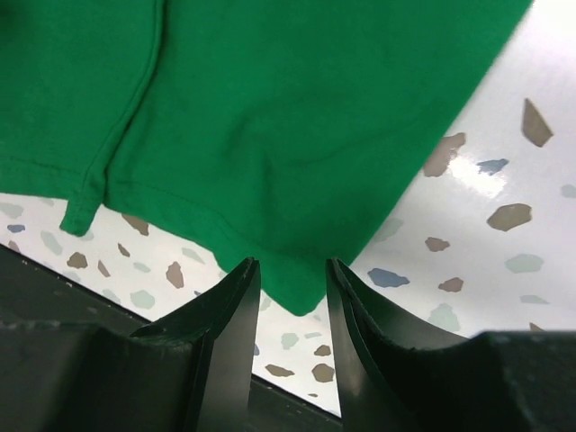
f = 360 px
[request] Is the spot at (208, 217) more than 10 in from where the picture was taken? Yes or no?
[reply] no
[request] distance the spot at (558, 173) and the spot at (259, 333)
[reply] around 17.4 cm
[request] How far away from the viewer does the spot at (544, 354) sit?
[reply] around 3.2 cm
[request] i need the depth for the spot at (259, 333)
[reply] around 22.1 cm
